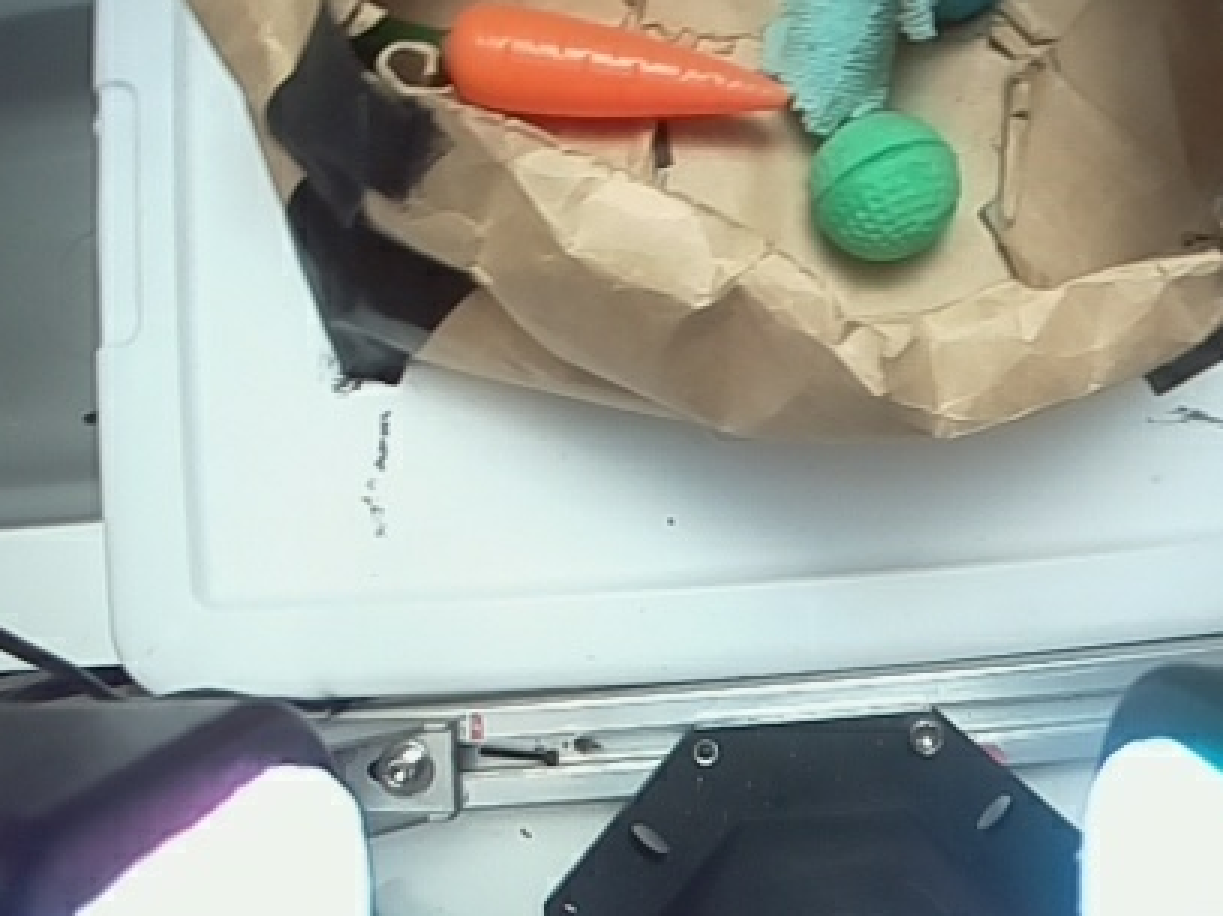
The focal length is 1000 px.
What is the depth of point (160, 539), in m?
0.286
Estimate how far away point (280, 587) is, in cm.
28.4
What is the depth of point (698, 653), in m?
0.280
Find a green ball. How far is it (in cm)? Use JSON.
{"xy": [881, 169], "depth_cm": 26.1}
